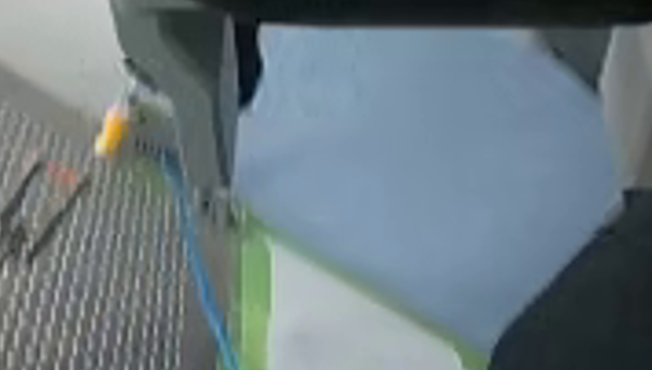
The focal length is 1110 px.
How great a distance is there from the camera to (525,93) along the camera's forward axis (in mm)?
1480

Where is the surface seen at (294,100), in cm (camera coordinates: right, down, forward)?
(-3.7, -10.1, 132.2)

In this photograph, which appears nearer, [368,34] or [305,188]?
[305,188]

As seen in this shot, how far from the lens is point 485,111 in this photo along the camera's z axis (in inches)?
56.40

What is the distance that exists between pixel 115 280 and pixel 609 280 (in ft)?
1.532

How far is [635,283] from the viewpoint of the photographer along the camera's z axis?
40.05 inches

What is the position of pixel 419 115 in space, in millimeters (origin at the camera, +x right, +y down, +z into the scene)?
(117, -87, 1386)

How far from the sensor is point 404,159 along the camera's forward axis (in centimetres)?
134.2

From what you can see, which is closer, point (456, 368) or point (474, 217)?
point (456, 368)

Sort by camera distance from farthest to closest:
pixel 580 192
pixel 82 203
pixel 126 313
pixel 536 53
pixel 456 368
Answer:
pixel 536 53 → pixel 580 192 → pixel 456 368 → pixel 82 203 → pixel 126 313

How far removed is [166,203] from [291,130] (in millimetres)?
338

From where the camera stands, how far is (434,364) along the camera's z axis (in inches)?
43.07

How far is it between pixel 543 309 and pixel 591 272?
0.066m

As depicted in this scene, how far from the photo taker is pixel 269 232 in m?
1.076

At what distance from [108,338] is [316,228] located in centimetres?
47.0

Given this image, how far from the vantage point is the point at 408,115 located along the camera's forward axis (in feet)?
4.523

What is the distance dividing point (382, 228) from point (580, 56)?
457 mm

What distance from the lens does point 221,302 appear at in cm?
92.4

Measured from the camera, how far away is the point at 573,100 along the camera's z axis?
1512 millimetres

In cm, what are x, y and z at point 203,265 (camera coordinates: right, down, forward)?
(-10.4, 6.8, 94.9)

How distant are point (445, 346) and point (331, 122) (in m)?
0.322

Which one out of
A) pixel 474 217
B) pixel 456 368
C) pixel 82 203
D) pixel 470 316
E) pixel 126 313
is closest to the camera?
pixel 126 313

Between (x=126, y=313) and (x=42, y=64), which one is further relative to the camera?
(x=42, y=64)
